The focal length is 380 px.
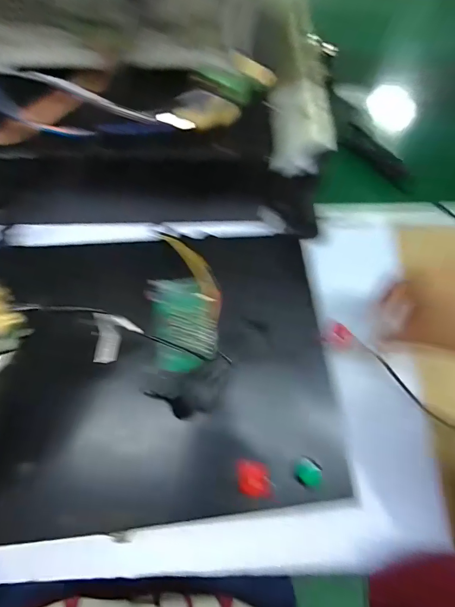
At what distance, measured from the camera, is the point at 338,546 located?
0.306 metres

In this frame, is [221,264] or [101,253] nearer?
[221,264]

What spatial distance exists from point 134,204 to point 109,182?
37 mm

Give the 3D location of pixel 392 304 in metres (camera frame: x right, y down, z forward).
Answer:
(0.151, 0.001, 0.353)

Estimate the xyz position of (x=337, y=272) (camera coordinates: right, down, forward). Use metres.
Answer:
(0.114, -0.033, 0.398)

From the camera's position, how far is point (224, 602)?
279 millimetres

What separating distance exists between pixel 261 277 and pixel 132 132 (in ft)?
0.562

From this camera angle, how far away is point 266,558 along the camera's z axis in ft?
1.025

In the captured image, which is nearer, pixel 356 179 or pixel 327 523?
pixel 327 523

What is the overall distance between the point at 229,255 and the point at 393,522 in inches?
10.73

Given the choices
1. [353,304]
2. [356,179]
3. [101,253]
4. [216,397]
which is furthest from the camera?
[356,179]

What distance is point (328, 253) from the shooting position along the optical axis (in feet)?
1.341

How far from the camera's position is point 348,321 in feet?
1.248

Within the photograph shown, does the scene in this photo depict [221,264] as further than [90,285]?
No

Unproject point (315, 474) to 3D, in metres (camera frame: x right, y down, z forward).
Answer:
(0.063, 0.122, 0.273)

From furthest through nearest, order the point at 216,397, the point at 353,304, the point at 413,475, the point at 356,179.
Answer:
the point at 356,179, the point at 353,304, the point at 413,475, the point at 216,397

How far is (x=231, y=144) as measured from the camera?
0.363 meters

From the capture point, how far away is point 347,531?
309mm

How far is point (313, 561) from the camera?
30.3 cm

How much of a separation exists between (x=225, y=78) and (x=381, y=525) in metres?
0.391

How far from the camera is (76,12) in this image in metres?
0.303

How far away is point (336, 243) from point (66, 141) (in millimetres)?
272

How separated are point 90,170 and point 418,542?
40.9 centimetres
